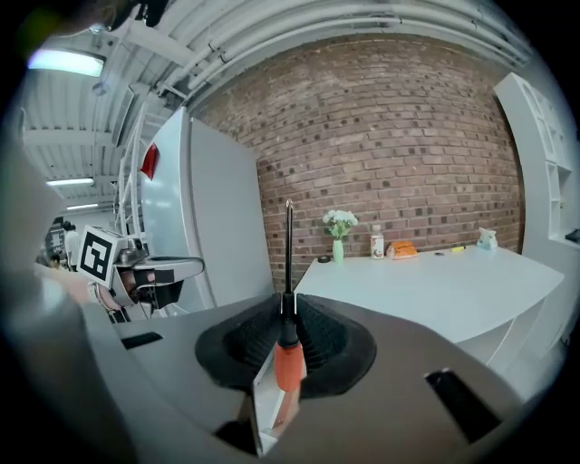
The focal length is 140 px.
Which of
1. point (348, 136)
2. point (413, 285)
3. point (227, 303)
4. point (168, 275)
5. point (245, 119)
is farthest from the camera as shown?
point (245, 119)

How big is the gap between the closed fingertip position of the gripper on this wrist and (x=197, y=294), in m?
0.486

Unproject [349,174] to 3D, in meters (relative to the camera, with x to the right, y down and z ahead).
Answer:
(0.342, -0.322, 0.726)

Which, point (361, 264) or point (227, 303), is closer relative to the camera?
point (227, 303)

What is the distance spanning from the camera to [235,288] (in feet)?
1.933

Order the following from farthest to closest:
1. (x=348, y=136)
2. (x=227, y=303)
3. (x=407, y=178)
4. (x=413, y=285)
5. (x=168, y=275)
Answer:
(x=348, y=136)
(x=407, y=178)
(x=227, y=303)
(x=413, y=285)
(x=168, y=275)

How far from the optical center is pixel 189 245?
40.0 centimetres

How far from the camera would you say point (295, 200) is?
2.844ft

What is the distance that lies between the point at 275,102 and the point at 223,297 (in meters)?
1.278

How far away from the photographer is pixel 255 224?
810 mm

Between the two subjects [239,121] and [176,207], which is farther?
[239,121]

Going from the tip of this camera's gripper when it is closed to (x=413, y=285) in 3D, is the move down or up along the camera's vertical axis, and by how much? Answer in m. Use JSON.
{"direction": "down", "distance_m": 0.146}

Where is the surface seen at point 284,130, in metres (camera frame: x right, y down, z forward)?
(-0.042, -0.684, 0.816)

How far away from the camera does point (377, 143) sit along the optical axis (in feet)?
2.081

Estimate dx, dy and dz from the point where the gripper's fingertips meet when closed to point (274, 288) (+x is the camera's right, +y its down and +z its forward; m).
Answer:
(-0.114, 0.391, 0.877)

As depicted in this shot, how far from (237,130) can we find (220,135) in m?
0.549

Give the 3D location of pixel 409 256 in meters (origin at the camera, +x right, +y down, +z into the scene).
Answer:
(0.618, 0.140, 0.574)

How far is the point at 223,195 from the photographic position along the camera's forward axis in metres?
0.574

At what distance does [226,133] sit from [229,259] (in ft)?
3.626

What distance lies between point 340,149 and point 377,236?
0.545 meters

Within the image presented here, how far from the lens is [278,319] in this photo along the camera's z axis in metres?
0.097

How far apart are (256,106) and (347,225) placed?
113.3 cm

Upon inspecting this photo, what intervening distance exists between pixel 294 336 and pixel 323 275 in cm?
54.8

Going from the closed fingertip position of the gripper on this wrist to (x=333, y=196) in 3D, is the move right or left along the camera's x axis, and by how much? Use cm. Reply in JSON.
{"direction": "right", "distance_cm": 26.6}

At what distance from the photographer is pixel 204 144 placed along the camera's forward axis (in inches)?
18.18

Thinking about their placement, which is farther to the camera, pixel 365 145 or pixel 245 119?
pixel 245 119

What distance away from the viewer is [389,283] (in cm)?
43.2
